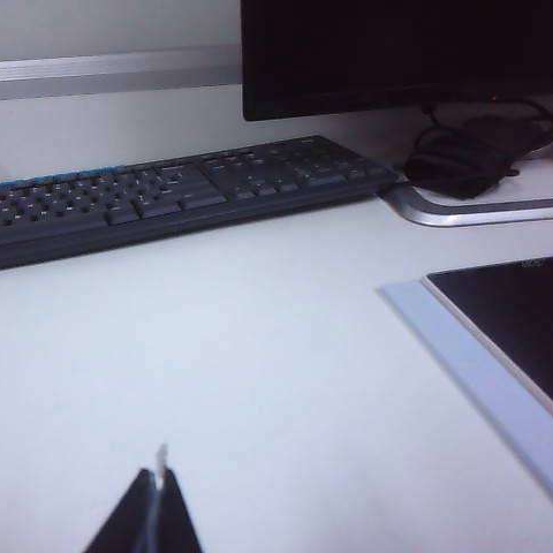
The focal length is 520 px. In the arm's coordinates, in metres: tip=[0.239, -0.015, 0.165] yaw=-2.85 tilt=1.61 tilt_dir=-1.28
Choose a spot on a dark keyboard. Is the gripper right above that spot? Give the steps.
Dark keyboard: pixel (108, 209)
Where the gripper would land: below the picture
Gap right in the picture ≈ -0.073 m
Gap up in the picture ≈ 0.304 m
Picture right, in the arm's axes = (cos(yaw), sin(yaw)) = (cos(-2.85), sin(-2.85)) = (-0.958, -0.287)
Picture up, in the arm's axes = (-sin(yaw), cos(yaw)) = (0.287, -0.958)
Move = gap right × picture right + gap up × picture up = -0.073 × (-0.958, -0.287) + 0.304 × (0.287, -0.958) = (0.157, -0.270) m
New position = tip + move = (0.239, -0.015) + (0.157, -0.270) = (0.396, -0.285) m
Distance to move = √(0.157² + (-0.270)²) = 0.312 m
Lined up (within 0.02 m)? 0.312 ≥ 0.02, so no
